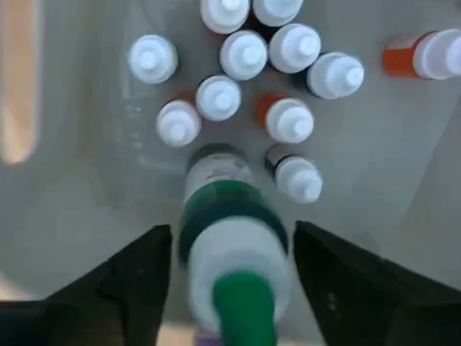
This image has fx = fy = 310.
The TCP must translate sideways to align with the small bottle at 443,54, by 81 millimetres right.
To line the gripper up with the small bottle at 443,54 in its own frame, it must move 59 millimetres up.
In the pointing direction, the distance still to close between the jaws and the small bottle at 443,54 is 29 millimetres.
